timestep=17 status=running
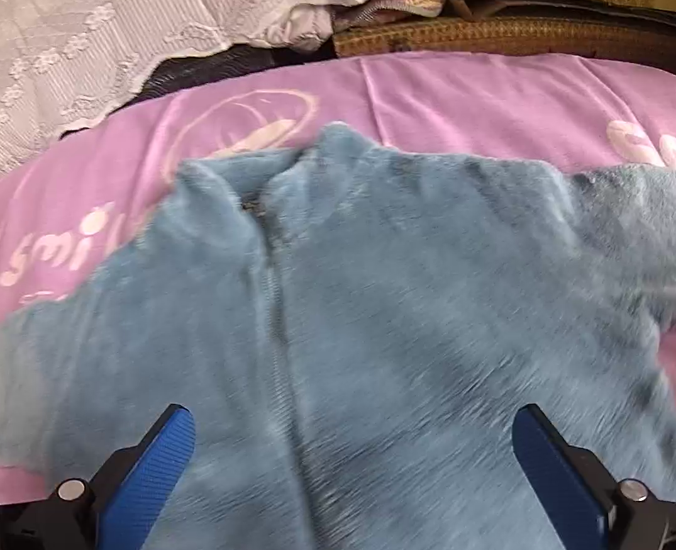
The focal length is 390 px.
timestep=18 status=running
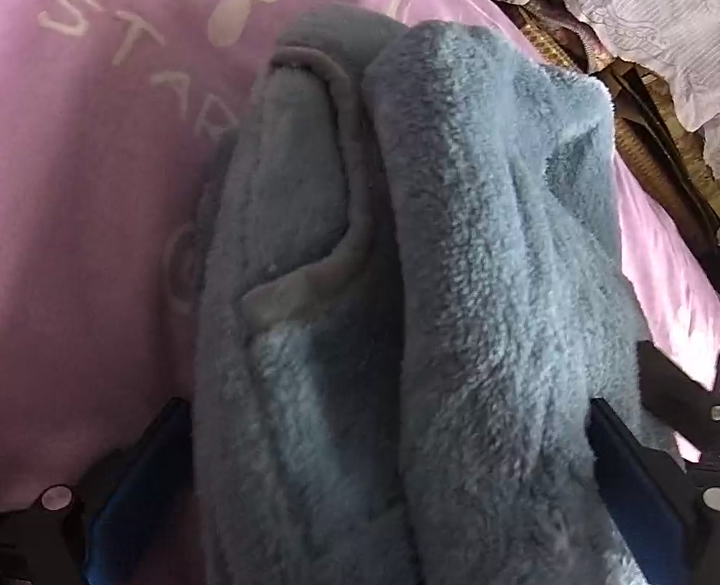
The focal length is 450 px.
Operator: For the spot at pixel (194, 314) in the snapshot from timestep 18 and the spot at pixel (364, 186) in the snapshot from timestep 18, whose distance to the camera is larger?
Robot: The spot at pixel (194, 314) in the snapshot from timestep 18
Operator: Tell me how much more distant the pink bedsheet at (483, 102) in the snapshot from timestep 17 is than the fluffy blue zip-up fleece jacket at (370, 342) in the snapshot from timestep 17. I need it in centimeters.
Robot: 9.9 cm
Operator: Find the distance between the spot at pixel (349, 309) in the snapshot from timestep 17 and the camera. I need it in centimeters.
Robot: 19.8 cm
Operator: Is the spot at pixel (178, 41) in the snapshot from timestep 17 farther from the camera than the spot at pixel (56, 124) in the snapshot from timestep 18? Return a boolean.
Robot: True
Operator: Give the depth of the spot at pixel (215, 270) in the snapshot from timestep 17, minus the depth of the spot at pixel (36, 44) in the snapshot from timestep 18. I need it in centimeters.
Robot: 15.1 cm
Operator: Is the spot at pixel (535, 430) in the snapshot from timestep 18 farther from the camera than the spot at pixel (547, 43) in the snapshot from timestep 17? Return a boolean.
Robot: False
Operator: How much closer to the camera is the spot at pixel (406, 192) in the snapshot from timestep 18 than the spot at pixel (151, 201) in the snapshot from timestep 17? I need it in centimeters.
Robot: 24.1 cm
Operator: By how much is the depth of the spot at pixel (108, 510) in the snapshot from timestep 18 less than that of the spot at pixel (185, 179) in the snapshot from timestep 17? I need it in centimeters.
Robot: 19.4 cm
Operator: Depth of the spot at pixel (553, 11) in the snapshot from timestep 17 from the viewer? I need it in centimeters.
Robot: 40.0 cm
